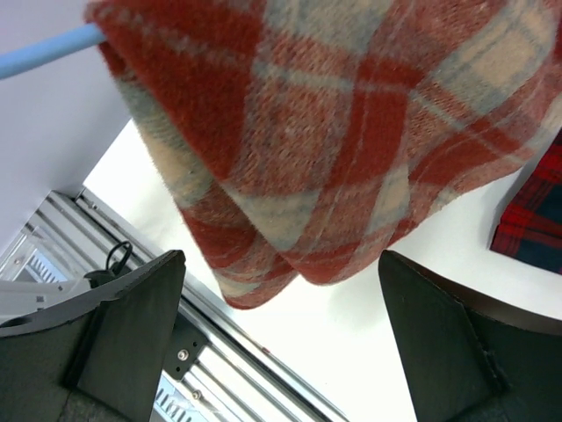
Q1. How far apart are the jaw tips and the cloth at (528, 236)?
A1. 36.2 cm

